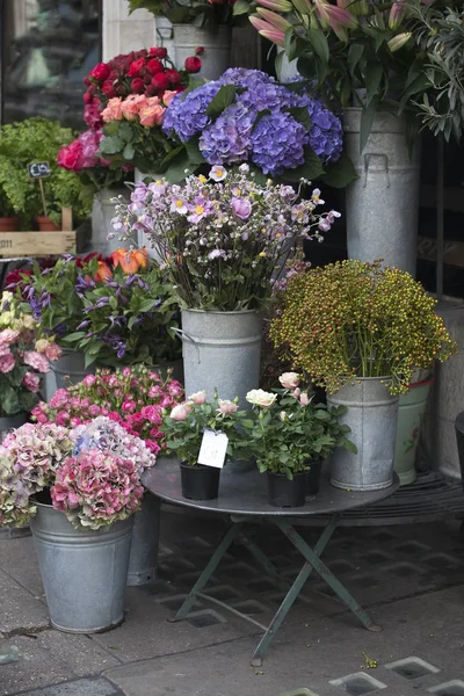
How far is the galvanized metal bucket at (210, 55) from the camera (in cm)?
546.9
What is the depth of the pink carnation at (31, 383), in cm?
530.9
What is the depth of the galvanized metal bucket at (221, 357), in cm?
425.4
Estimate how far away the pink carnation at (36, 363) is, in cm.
511.7
